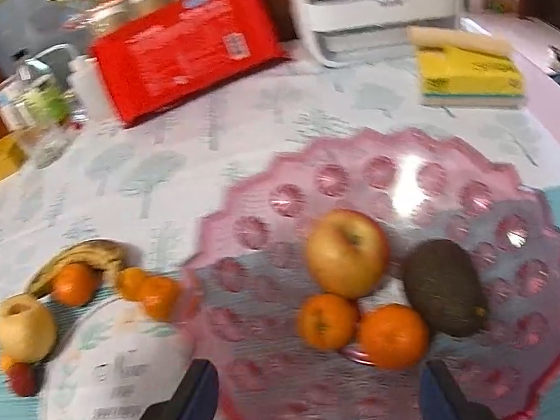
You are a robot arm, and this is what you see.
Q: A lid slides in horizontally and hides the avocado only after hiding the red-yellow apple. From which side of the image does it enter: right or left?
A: Left
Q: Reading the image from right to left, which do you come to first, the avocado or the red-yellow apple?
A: The avocado
